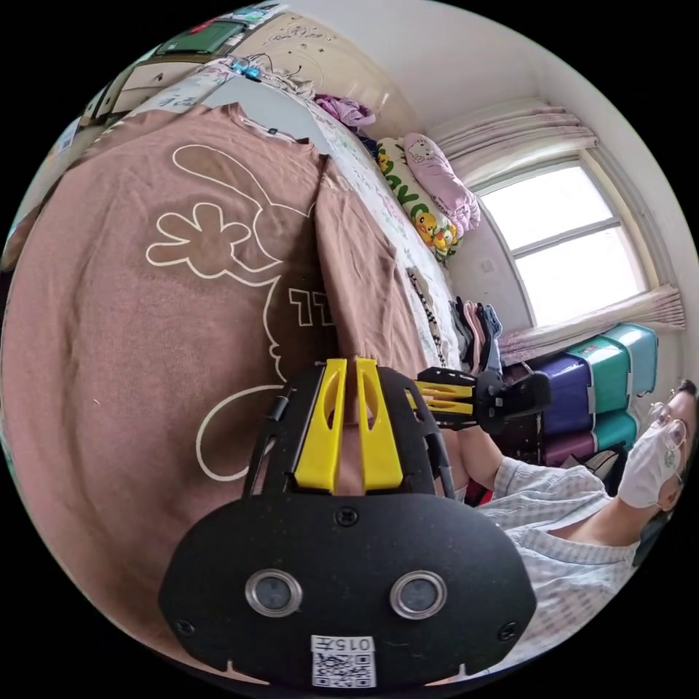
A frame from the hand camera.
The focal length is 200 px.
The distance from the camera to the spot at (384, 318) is 0.313 meters.
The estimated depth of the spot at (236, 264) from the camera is 0.155 meters.
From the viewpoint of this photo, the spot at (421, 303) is 0.556 meters away.
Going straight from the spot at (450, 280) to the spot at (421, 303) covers 1.072 meters.
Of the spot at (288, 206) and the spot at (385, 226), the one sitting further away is the spot at (385, 226).
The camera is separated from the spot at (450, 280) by 1.383 meters.
